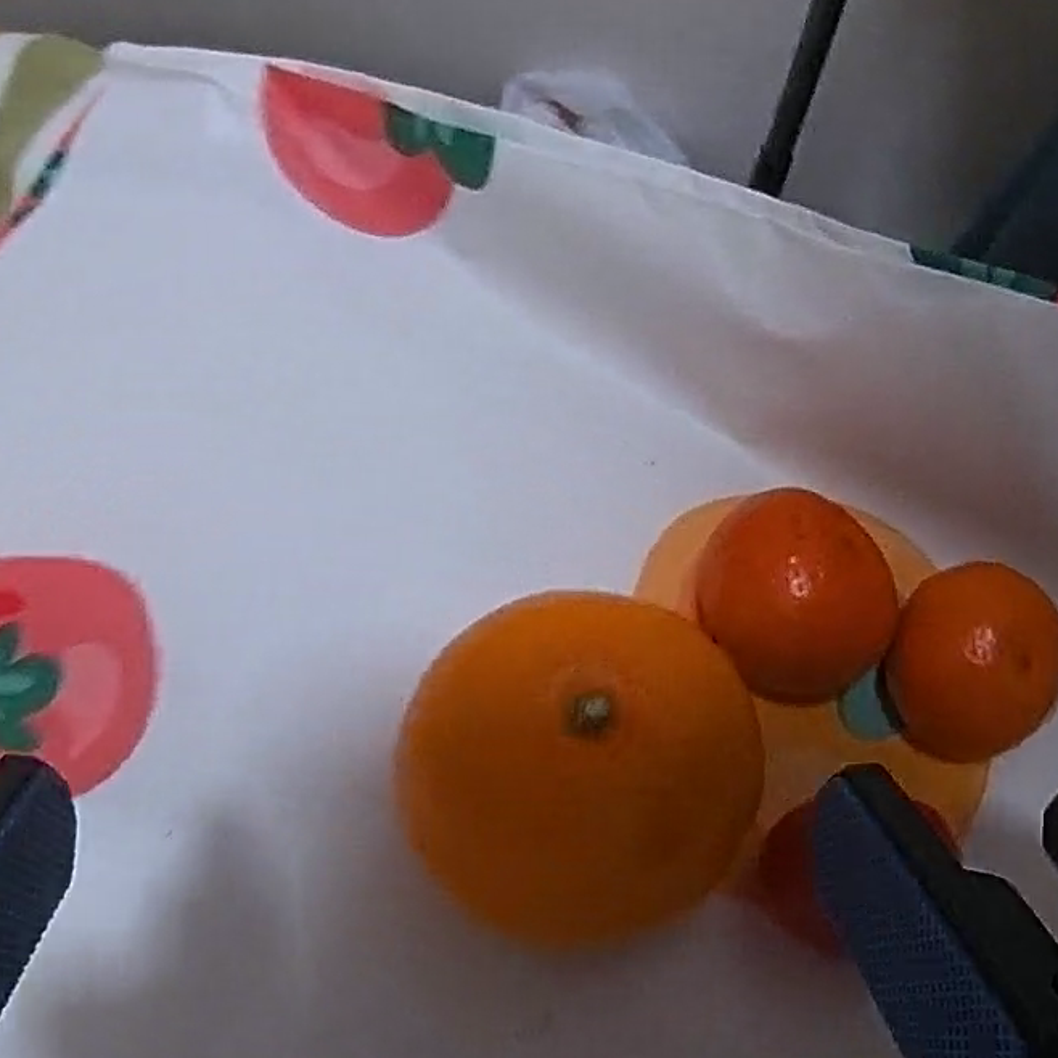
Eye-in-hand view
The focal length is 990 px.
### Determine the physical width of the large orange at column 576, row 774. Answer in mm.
56 mm

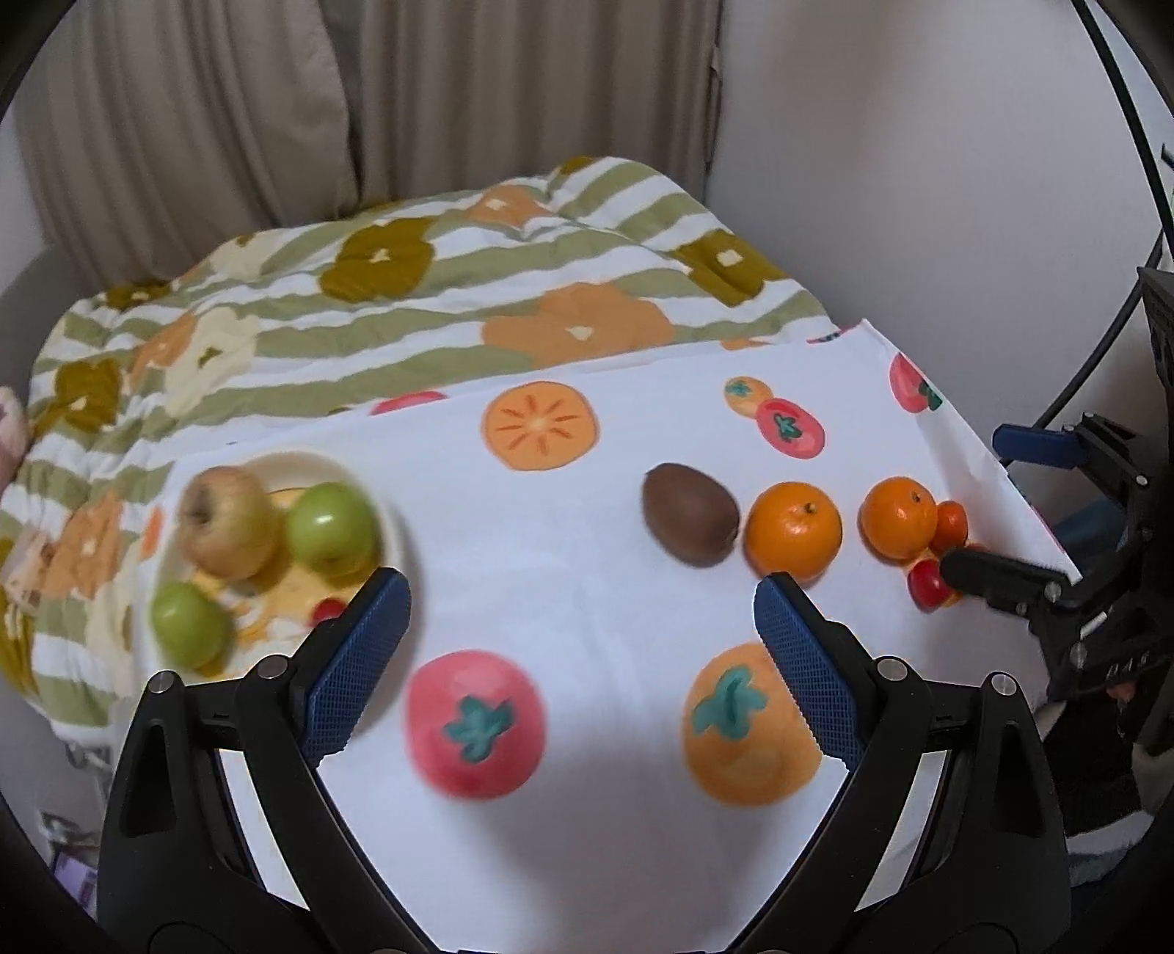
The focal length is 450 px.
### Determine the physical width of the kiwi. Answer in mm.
67 mm

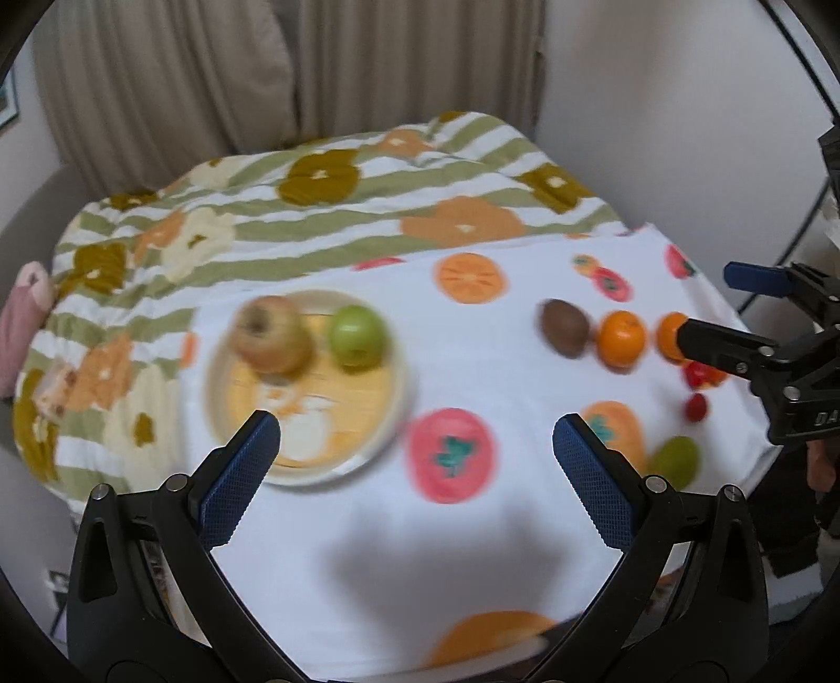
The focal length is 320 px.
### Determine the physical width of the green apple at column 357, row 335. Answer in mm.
51 mm

